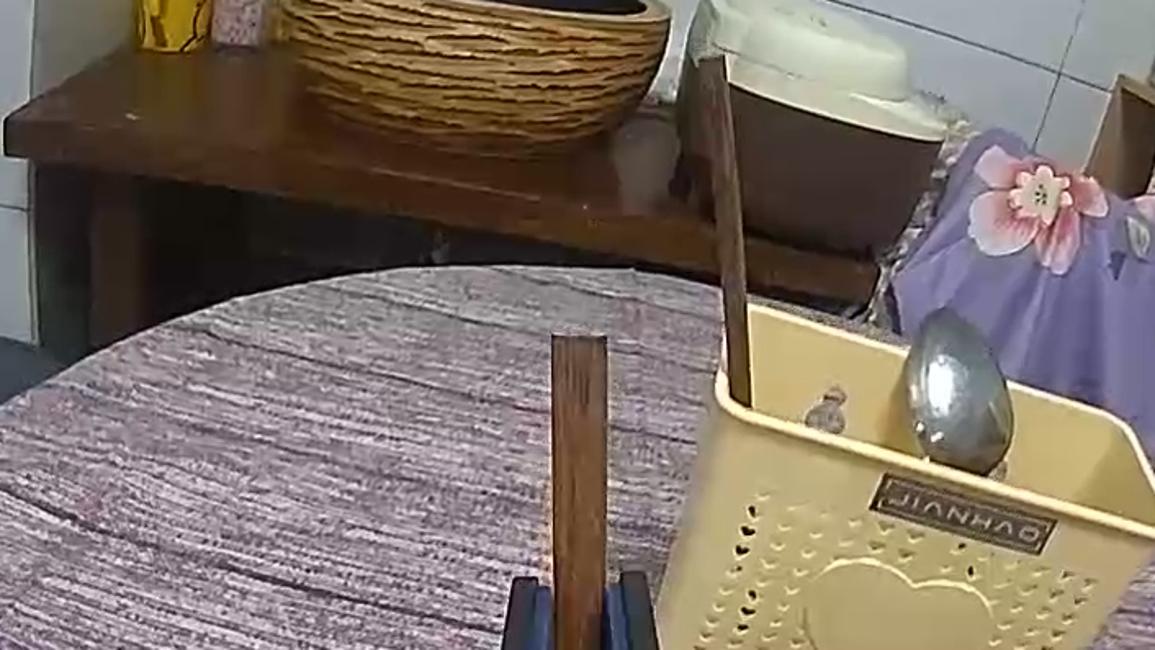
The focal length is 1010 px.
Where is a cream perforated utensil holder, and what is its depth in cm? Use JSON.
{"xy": [900, 606], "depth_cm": 27.4}
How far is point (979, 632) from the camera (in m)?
0.274
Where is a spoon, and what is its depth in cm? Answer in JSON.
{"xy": [954, 383], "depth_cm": 30.0}
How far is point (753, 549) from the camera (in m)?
0.277
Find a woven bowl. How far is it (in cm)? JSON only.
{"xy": [435, 45], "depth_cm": 79.7}
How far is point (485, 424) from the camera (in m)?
0.506
